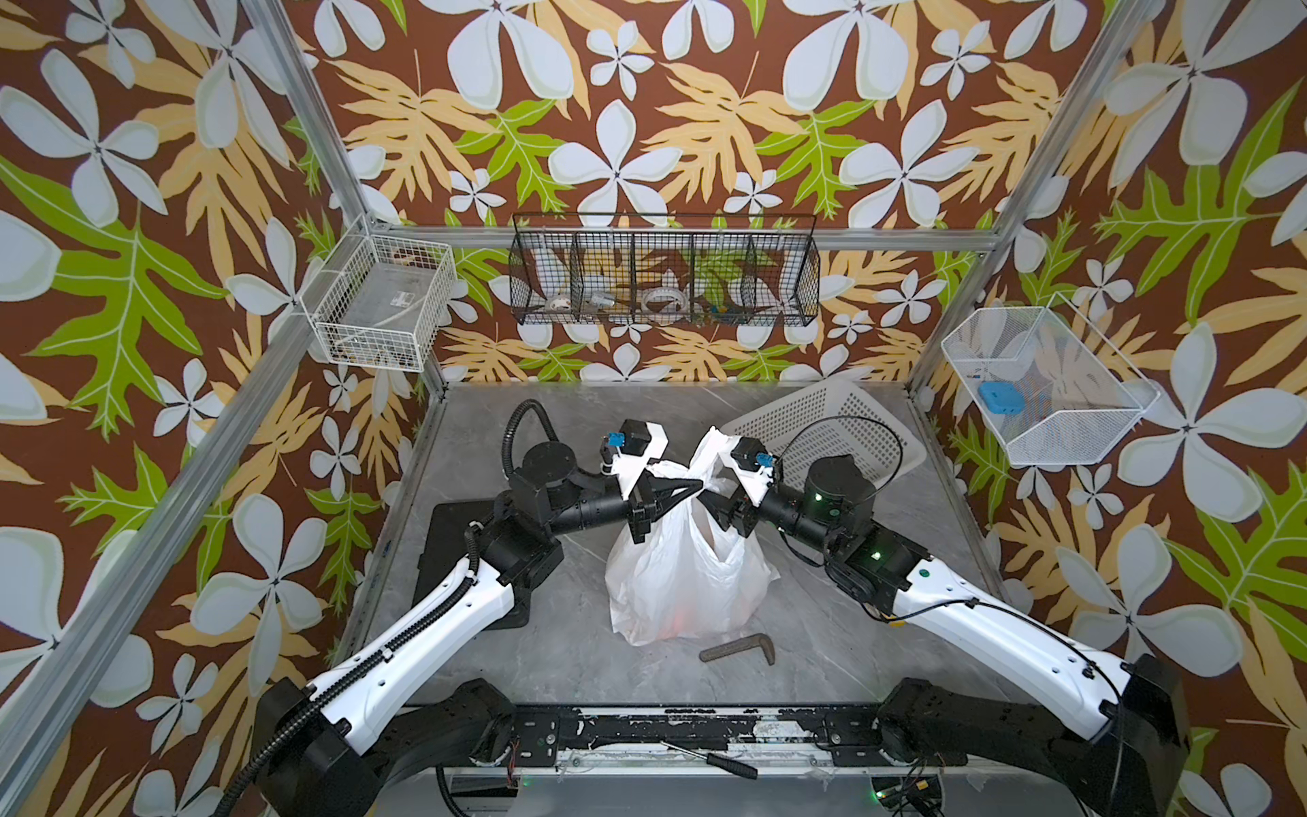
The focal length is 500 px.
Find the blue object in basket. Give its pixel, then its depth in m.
(1001, 397), 0.841 m
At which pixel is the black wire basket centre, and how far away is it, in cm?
(601, 267), 100.9 cm
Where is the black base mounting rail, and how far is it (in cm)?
(853, 726), 77.6 cm
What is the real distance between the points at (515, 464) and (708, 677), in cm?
52.5
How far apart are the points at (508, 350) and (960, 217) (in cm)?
97.8
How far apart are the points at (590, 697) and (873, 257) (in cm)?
96.8
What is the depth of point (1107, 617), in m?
0.723
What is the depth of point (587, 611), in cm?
88.4
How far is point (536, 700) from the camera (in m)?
0.796
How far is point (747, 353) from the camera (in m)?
1.202
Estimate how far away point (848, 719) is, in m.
0.779
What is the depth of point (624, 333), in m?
1.154
